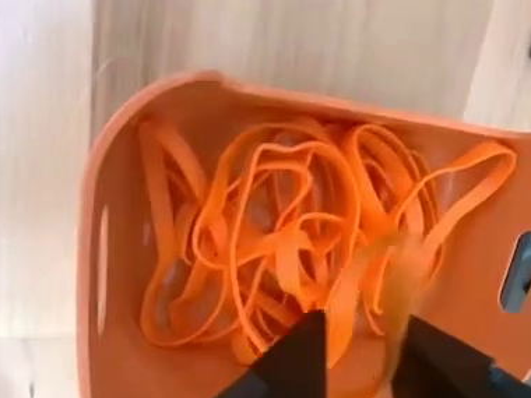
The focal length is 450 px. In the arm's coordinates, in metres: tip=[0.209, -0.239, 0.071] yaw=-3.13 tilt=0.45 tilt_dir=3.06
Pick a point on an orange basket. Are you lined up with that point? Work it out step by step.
Orange basket: pixel (147, 383)
Where the gripper would land: (291, 276)
Gap right in the image ~ -0.045 m
Gap up in the image ~ -0.029 m
Image right, in the arm's axes = (cos(yaw), sin(yaw)) = (cos(-3.13), sin(-3.13)) = (-1.000, -0.012)
Image up, in the arm's axes = (-sin(yaw), cos(yaw)) = (0.012, -1.000)
Move = gap right * image right + gap up * image up = -0.045 * (-1.000, -0.012) + (-0.029) * (0.012, -1.000) = (0.045, 0.030) m
Target = tip + move = (0.209, -0.239) + (0.045, 0.030) = (0.254, -0.209) m
Length of the move = sqrt(0.045**2 + 0.030**2) = 0.054 m
Lined up (within 0.02 m)? 0.054 >= 0.02, so no
